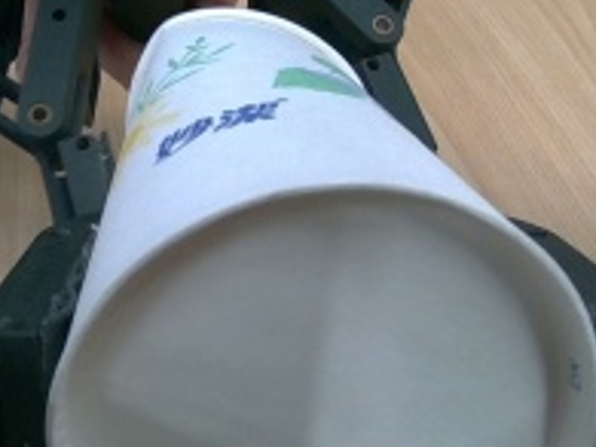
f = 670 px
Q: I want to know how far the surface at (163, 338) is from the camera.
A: 6.8cm
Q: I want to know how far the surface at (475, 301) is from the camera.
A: 7.3cm
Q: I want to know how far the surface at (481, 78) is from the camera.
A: 34.5cm
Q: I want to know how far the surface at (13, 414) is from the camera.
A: 7.1cm
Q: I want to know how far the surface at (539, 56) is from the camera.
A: 35.1cm
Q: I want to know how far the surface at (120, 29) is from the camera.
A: 18.8cm
